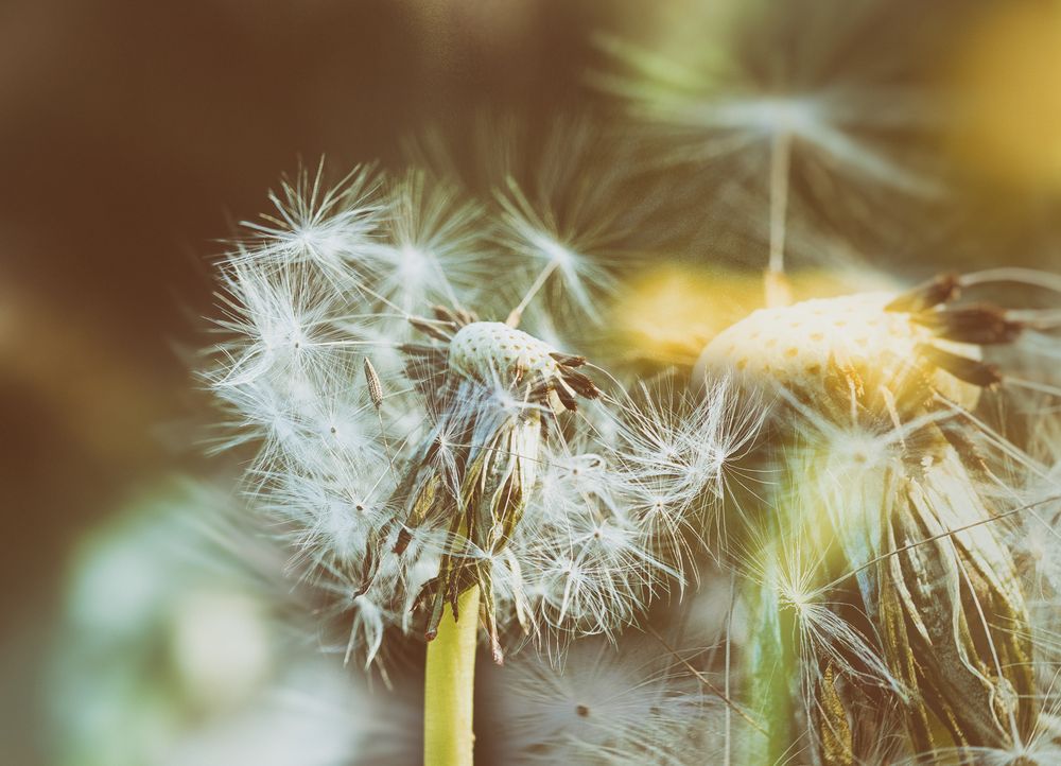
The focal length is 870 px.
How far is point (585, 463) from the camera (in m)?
0.066
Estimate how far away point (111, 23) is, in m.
0.074
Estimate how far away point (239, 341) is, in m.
0.071
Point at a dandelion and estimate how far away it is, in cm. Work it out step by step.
Location: (438, 430)
Edge pixels: (285, 188), (561, 642)
Size in pixels = √((561 - 285)² + (642 - 188)²) = 531 px
Real size ≈ 4.1 cm
Depth = focal length × real size / size in pixels = 870 × 4.1 / 531 = 6.7 cm
